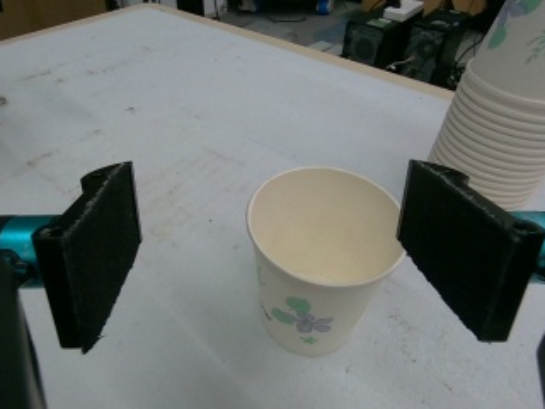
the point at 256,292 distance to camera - 230 mm
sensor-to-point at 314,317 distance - 166 mm
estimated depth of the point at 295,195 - 196 mm
